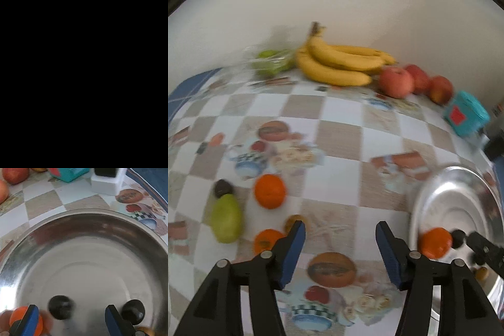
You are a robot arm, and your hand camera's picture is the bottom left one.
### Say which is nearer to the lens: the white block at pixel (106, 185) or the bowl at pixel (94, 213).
the bowl

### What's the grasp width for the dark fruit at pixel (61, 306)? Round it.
~0.03 meters

